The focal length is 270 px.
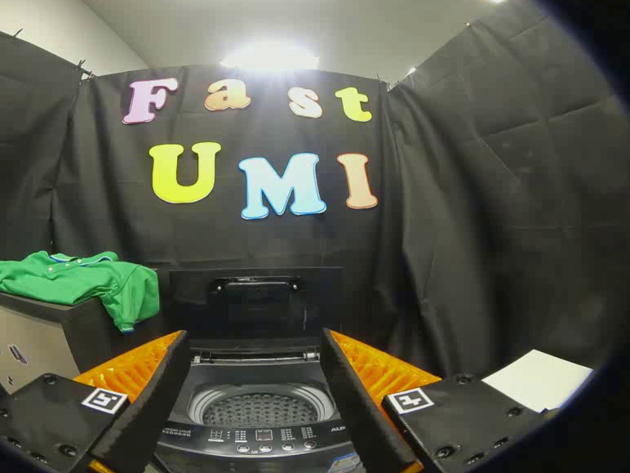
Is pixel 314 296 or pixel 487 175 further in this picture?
pixel 487 175

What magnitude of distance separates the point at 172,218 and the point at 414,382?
3.801 ft

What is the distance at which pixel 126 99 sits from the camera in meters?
0.93

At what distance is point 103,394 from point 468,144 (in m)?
1.20

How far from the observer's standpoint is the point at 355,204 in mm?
1215

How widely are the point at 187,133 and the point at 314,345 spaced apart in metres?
1.16

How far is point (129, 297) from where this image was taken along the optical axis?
12.78 inches

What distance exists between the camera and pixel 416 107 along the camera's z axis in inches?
46.21

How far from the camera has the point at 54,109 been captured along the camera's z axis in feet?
2.05

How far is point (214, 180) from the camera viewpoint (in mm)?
1102

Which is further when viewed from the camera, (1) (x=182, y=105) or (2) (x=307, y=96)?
(2) (x=307, y=96)

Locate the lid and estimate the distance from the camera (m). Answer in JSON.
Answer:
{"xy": [255, 300], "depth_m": 0.518}

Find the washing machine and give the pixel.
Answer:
(255,448)

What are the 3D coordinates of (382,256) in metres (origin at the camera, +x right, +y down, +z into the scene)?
(0.321, 0.105, 1.235)

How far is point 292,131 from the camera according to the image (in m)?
1.18

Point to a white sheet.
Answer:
(536, 378)

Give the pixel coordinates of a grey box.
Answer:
[18,341]

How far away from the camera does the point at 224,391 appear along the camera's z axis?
500 millimetres

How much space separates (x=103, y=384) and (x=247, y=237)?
1.06m

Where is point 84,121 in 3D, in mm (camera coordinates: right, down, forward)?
(-1072, -652, 806)

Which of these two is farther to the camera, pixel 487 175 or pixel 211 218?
pixel 211 218

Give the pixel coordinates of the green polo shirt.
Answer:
(59, 278)
